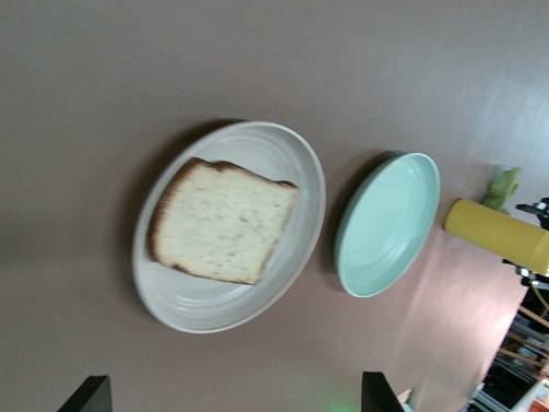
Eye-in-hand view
> From where the camera is, is the bread at column 223, row 221 the more distant one compared to the plate at column 298, row 251?
nope
> Distance of the spot at column 237, row 203 from the lens? (in millimeters)
The spot at column 237, row 203 sits about 378 millimeters away.
> How much depth separates the spot at column 229, row 85 from the spot at column 333, row 102? (in millimeters)
Close to 85 millimeters.
> How far back from the lens is the spot at column 98, row 329? (in millimeters)
Looks like 339 millimeters.
> Given the spot at column 445, row 148 and the spot at column 63, row 138, return the one farther from the camera.
The spot at column 445, row 148 is further away.
